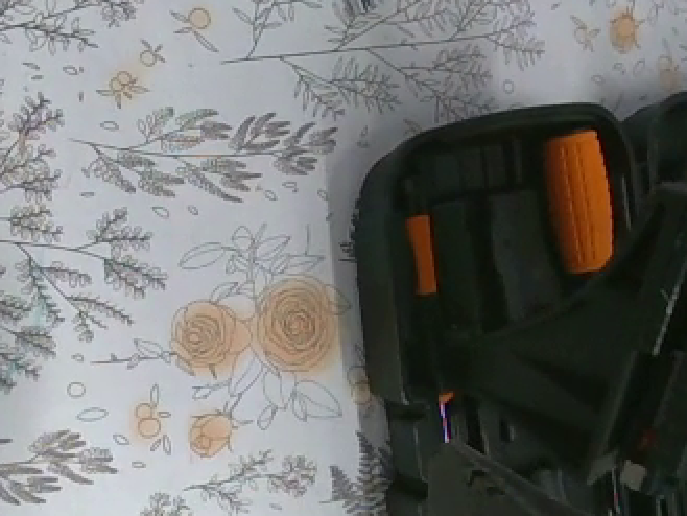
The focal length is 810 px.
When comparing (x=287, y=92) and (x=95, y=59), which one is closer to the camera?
(x=95, y=59)

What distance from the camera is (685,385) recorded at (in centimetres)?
25.2

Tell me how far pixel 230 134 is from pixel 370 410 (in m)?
0.131

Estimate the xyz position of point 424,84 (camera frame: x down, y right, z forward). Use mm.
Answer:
(-75, 34, 377)

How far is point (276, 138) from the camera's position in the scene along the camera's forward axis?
1.102ft

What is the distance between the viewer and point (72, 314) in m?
0.287

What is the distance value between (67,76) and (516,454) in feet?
0.799

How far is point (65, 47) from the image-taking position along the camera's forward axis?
29.2cm

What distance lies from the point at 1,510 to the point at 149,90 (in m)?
0.164

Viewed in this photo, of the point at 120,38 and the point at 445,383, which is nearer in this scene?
the point at 120,38

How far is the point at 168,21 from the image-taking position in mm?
314

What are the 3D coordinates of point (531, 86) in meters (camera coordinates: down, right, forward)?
(-0.080, 0.087, 0.411)

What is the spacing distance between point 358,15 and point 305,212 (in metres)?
0.088

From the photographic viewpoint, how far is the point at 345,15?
1.172 ft

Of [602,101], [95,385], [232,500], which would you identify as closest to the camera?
[95,385]

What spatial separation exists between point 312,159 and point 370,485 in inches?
5.59

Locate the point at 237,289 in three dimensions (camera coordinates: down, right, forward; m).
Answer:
(0.013, -0.043, 0.323)

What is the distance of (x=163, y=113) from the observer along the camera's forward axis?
0.310 metres

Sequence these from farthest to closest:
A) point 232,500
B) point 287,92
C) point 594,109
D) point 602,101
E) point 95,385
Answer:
point 602,101 → point 594,109 → point 287,92 → point 232,500 → point 95,385

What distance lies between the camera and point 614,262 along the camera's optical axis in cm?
26.9

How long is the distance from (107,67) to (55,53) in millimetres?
20

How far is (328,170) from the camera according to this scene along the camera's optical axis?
34.9 centimetres

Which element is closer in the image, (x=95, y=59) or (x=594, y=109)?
(x=95, y=59)
